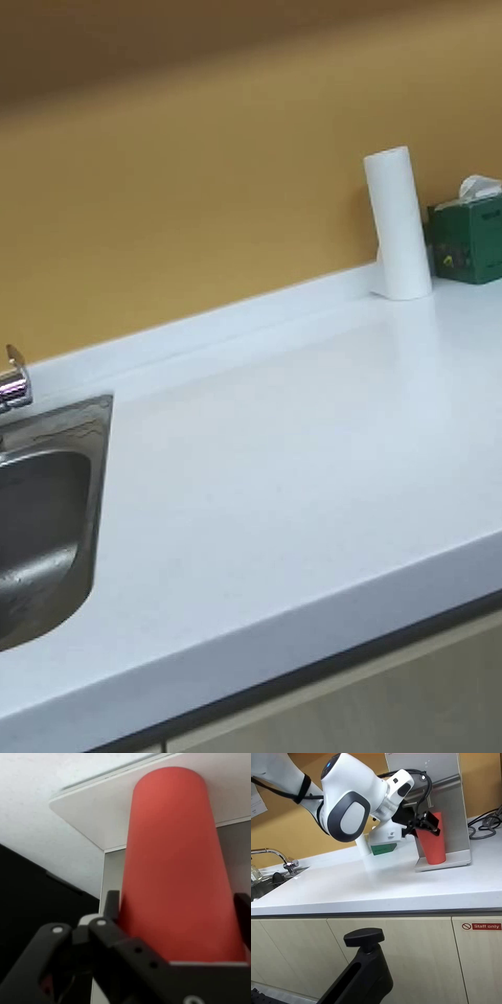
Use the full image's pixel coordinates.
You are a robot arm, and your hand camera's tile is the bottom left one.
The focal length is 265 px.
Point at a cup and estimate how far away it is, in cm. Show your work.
Position in the image: (177, 852)
Edges: (122, 883), (223, 860)
Size in pixels = √((223 - 122)² + (883 - 860)²) = 104 px
Real size ≈ 6.5 cm
Depth = focal length × real size / size in pixels = 265 × 6.5 / 104 = 16.6 cm
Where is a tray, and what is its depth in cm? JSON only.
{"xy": [240, 787], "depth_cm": 20.7}
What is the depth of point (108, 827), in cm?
26.3
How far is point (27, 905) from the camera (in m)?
0.371
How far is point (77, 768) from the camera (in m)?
0.224
